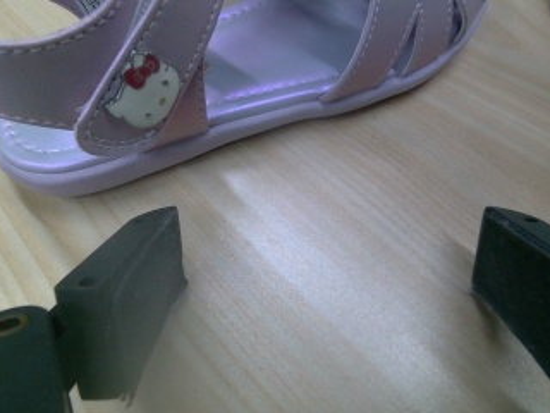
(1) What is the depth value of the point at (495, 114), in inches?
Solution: ~5.0 in.
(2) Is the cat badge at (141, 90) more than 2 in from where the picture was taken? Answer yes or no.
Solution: Yes.
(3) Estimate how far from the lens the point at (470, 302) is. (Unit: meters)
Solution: ~0.096 m.
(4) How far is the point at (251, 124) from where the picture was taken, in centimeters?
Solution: ~11.5 cm.
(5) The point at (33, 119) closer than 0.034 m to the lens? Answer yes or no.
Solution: No.
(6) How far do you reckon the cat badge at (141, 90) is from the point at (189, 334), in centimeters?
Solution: ~6.0 cm.
